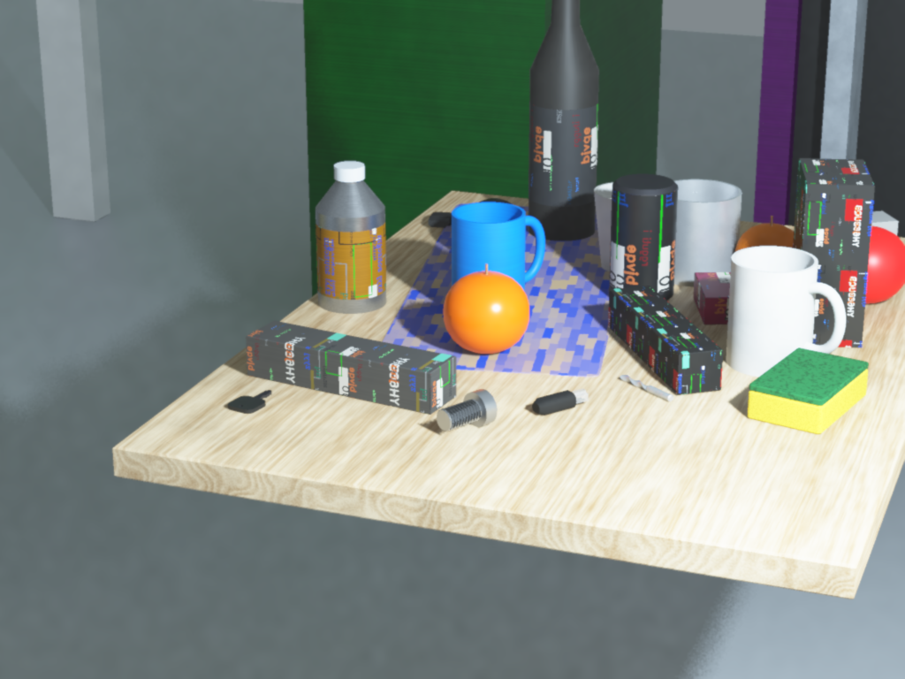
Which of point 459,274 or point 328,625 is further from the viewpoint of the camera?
point 328,625

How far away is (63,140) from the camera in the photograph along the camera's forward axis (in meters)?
4.41

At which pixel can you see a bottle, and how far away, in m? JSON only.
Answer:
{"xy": [351, 244], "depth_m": 1.882}

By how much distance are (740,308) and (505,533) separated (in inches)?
14.78

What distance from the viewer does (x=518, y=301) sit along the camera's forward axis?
1.77 metres

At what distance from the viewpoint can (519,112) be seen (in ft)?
11.17

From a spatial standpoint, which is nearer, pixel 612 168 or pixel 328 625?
pixel 328 625

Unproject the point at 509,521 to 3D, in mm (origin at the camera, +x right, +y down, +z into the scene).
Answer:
(45, 143, 1492)

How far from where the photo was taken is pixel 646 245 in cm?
189.8

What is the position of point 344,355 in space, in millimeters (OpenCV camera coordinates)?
(-96, 15, 1692)

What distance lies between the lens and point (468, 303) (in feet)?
5.78

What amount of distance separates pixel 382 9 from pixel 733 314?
181.5cm

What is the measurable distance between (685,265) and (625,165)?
6.618 feet

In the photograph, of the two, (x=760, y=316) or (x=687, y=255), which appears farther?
(x=687, y=255)

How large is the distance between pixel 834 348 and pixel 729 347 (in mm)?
98

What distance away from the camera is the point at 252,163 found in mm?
4934

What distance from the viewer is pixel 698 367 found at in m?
1.70

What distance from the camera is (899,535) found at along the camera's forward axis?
2932 mm
